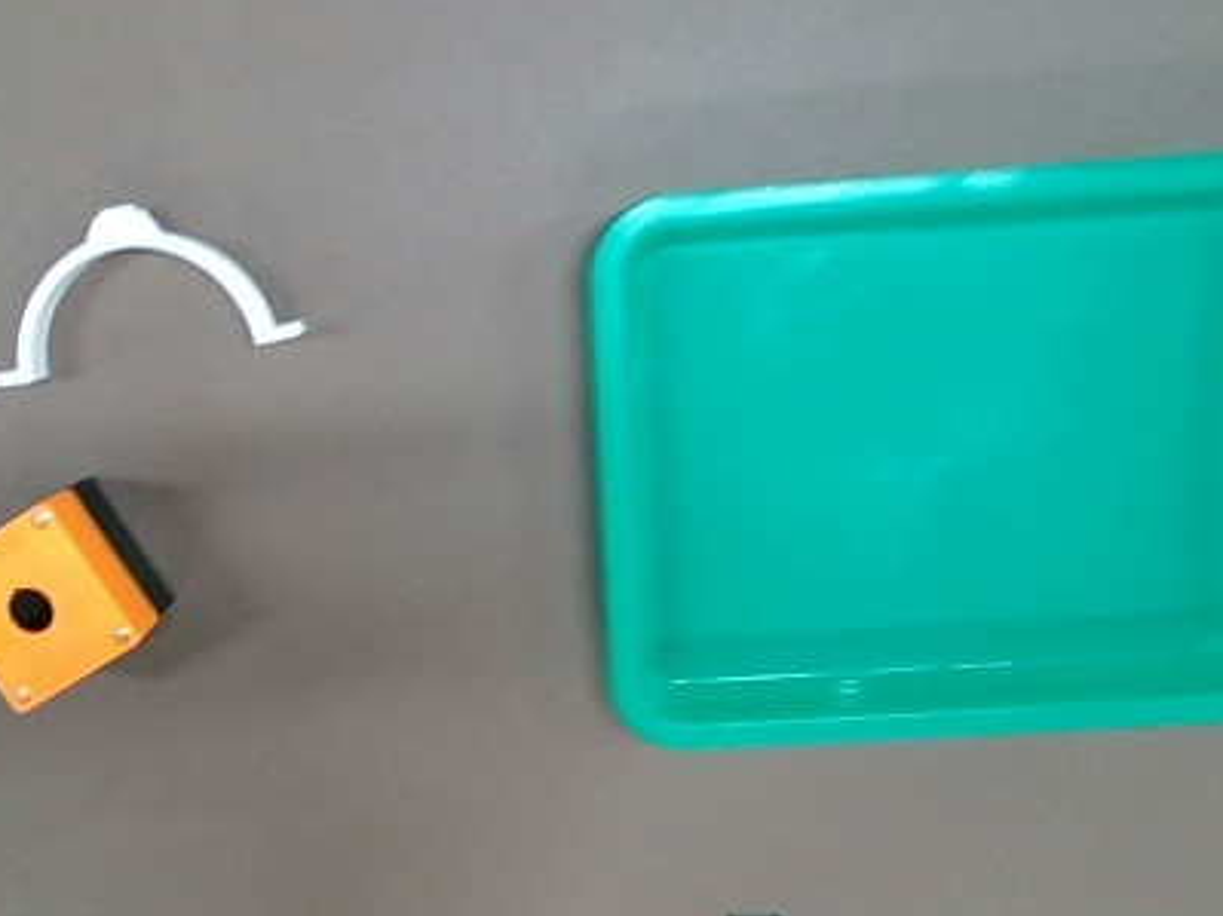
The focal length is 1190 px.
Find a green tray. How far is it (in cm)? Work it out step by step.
Location: (970, 451)
Edge pixels: (967, 173), (997, 730)
Span in pixels = sqrt((997 - 967)^2 + (730 - 173)^2) = 558 px
Real span ≈ 26.0 cm
Depth = focal length * real span / span in pixels = 1190 * 26.0 / 558 = 55.4 cm
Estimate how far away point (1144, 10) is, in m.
0.516
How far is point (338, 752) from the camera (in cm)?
61.7
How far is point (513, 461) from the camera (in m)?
0.577
